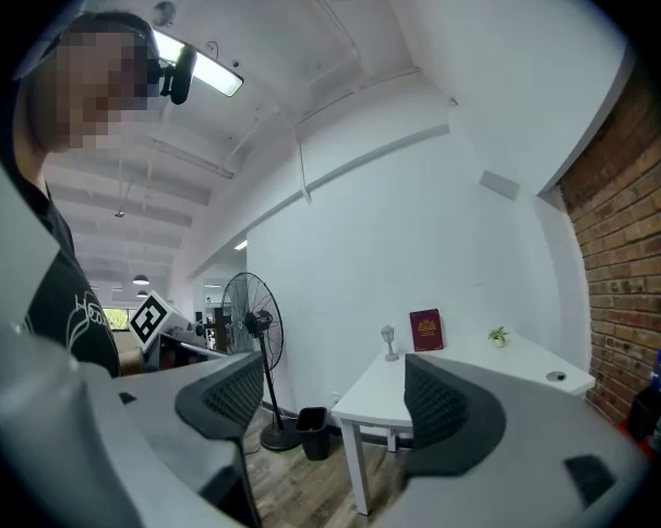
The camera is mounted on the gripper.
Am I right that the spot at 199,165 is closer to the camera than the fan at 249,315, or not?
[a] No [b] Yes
a

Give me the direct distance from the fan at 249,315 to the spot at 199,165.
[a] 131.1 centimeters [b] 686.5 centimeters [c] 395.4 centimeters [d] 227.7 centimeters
d

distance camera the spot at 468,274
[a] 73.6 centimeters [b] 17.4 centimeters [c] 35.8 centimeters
a

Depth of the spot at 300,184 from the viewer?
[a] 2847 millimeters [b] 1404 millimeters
b

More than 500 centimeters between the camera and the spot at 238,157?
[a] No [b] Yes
a

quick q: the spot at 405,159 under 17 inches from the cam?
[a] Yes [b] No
b

